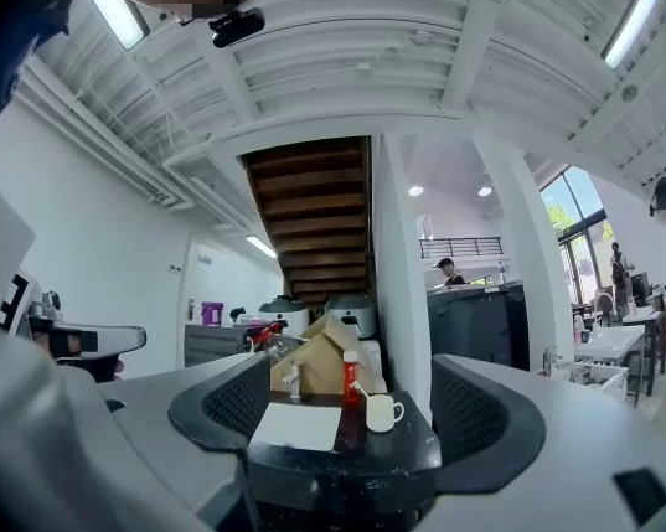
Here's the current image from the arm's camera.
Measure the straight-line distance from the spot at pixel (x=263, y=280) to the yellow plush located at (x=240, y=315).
no yellow plush visible
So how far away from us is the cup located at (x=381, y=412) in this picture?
~46.5cm
